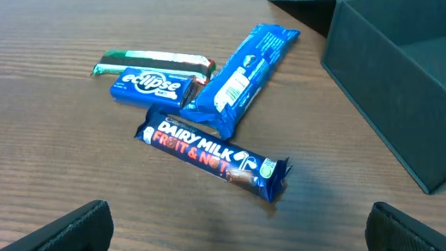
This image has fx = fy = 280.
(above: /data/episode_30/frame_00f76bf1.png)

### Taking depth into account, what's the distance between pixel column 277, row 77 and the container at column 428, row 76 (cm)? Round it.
Best guess: 15 cm.

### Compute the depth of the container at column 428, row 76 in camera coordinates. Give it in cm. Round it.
I'd estimate 19 cm.

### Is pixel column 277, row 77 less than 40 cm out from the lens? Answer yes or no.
yes

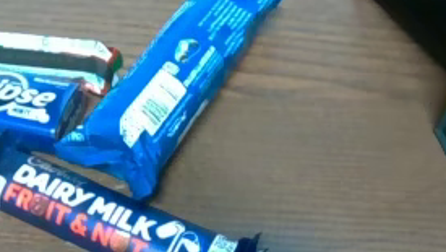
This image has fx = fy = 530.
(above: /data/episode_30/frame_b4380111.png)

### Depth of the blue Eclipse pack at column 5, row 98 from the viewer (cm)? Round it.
It's roughly 27 cm from the lens.

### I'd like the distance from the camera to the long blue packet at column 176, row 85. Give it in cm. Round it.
26 cm or so.

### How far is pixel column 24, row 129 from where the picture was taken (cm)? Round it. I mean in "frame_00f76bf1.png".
29 cm or so.

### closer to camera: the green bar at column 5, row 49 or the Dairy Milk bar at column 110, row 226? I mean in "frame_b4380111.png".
The Dairy Milk bar is closer to the camera.

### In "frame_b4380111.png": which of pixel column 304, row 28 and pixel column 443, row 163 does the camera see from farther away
Pixel column 304, row 28 is more distant.

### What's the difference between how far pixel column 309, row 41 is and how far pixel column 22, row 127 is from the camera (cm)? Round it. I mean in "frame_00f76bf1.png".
About 7 cm.

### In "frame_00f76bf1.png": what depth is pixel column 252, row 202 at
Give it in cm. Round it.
It's roughly 23 cm from the lens.

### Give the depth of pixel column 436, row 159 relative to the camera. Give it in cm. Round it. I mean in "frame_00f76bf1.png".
I'd estimate 21 cm.

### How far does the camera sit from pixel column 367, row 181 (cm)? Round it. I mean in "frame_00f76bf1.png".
I'd say 23 cm.

